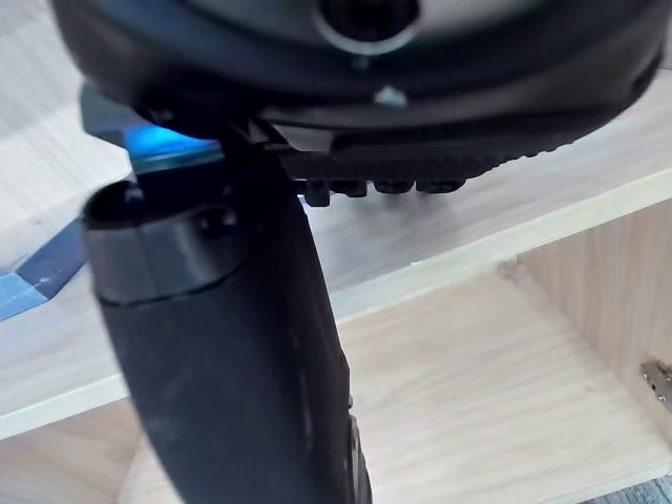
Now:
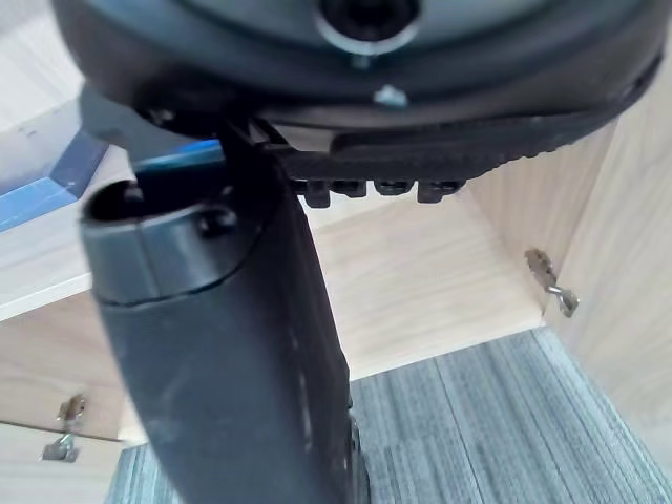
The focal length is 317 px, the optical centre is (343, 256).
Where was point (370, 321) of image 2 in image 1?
[413, 461]
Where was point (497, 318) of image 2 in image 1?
[606, 464]
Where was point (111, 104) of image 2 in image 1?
on the gripper
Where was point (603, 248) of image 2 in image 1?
out of view
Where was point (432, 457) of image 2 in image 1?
out of view
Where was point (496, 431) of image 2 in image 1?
out of view
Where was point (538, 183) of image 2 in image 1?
[655, 267]
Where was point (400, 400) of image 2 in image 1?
out of view
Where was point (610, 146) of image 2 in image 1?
out of view
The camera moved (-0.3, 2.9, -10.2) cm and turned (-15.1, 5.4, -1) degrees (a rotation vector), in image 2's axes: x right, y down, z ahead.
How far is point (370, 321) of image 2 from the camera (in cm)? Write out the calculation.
In image 1: (413, 461)
Lens distortion: small
Corrected for the turn = (413, 461) rotated by (15.1, -5.4, 1) degrees = (373, 356)
Disparity in y = 356 - 321 = 35 px
Pixels from centre = 356 - 256 = 100 px
Depth = (focal length × move down - pixels from centre × move ahead) / disparity = (317 × 2.9 - 100 × (-10.2)) / 35 = (919.3 - (-1020)) / 35 = 1939.3 / 35 = 55.4 cm
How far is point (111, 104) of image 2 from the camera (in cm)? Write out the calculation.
In image 1: it moves with the camera, so can't triangulate
Estimated depth ≈ 5.4 cm
